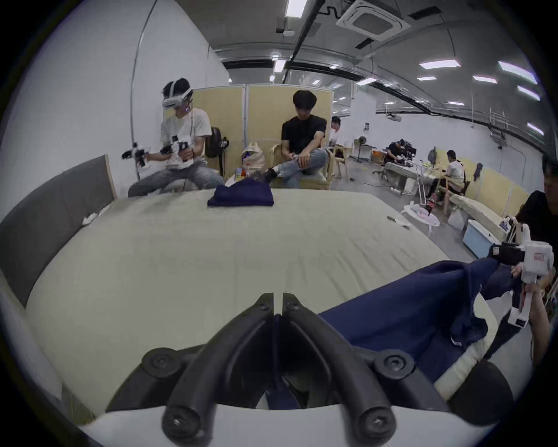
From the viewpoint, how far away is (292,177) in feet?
4.136

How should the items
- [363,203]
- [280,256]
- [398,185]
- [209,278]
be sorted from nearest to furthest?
[209,278] → [280,256] → [363,203] → [398,185]

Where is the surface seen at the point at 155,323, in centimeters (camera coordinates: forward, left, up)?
(25.3, 27.3, -22.0)

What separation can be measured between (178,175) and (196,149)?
25.7 centimetres

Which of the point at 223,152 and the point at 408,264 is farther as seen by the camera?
the point at 223,152

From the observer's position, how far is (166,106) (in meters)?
0.820

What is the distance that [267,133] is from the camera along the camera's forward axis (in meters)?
1.717

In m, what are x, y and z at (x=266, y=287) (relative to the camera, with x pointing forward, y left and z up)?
(0.380, 0.030, -0.154)

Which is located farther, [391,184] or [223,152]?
[391,184]

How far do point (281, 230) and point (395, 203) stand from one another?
2632mm

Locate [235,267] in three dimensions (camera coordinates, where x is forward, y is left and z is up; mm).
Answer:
(431, 118, -119)

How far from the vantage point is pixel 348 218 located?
2.325 ft

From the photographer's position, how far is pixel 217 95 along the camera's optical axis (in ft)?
4.577

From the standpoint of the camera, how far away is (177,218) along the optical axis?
649 mm

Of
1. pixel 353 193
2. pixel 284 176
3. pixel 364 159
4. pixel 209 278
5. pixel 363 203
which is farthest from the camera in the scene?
pixel 364 159

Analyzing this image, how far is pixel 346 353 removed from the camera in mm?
52

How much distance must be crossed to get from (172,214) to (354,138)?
799.1cm

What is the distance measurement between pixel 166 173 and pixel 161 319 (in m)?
1.225

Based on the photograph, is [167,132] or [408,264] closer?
[408,264]

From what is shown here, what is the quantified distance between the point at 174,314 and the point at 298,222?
53.1 cm

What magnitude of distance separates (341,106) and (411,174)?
17.068ft

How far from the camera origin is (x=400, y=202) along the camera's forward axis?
2389 mm

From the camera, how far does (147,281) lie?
0.346m
